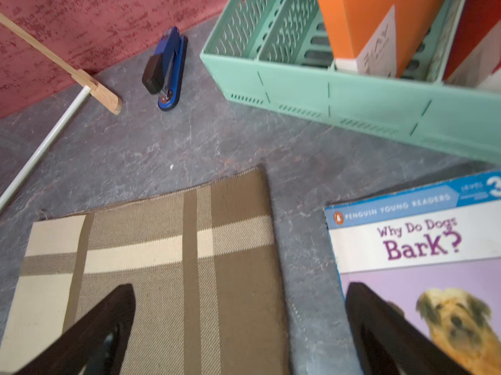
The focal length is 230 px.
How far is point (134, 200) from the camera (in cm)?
36.9
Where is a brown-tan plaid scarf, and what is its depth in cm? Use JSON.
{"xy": [187, 244], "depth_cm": 29.9}
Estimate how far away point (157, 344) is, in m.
0.27
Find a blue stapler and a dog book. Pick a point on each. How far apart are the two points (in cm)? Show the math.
Blue stapler: at (165, 67), depth ≈ 38.9 cm
Dog book: at (447, 245), depth ≈ 19.6 cm
Gap in the image plane ≈ 37.8 cm
Depth gap = 38.9 - 19.6 = 19.3 cm
Distance = √(gap in the image plane² + depth gap²) = √(37.8² + 19.3²) = 42.4 cm
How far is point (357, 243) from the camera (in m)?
0.23
